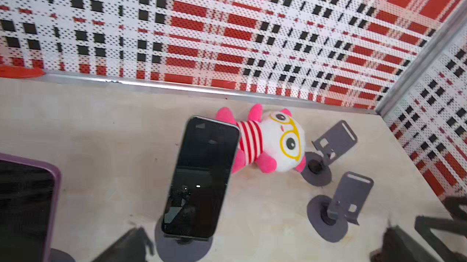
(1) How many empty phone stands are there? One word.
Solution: Two
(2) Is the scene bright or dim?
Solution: Bright
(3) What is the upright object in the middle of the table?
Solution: A dark phone on a stand
(4) how wide is the dark phone @ (202, 177), more than 10 centimeters? Write 1 for yes and 0 for no.
Solution: 0
(5) What's the overall length of the dark phone @ (202, 177)? In centimeters, please.
Solution: 15.5 centimeters.
(6) Of the plush toy @ (269, 142) and the dark phone @ (202, 177), which is a longer way from the camera?
Solution: The plush toy.
(7) What's the distance to the object @ (1, 227) from the camera position? In centimeters, please.
Solution: 20.9 centimeters.
